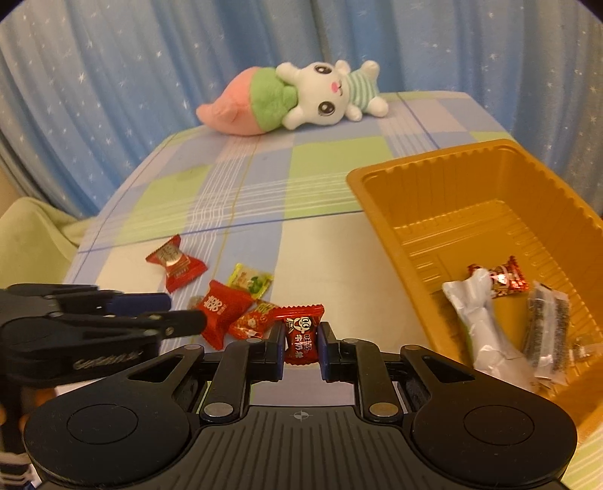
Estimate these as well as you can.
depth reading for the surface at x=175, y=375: 6.9 centimetres.
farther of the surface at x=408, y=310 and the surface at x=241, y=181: The surface at x=241, y=181.
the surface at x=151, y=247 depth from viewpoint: 35.9 centimetres.
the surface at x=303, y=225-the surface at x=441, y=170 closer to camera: The surface at x=441, y=170.
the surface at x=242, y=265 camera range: 28.6 centimetres.
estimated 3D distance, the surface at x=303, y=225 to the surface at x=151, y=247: 21.8 centimetres.
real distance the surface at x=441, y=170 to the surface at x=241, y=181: 27.7 centimetres.
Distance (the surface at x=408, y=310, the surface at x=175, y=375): 19.4 centimetres.
